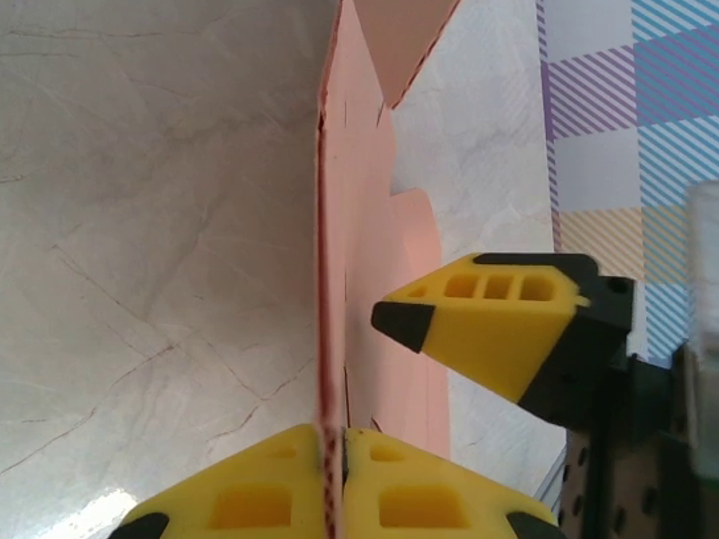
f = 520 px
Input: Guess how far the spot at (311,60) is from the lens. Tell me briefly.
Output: Depth: 26.4 centimetres.
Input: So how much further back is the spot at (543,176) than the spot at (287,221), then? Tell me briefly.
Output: Approximately 30.3 centimetres.
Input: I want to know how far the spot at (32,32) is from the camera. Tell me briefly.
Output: 15.7 centimetres from the camera.
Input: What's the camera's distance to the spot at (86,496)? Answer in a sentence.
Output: That's 17.3 centimetres.
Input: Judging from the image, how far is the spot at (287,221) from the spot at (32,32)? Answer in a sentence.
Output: I'd say 12.8 centimetres.
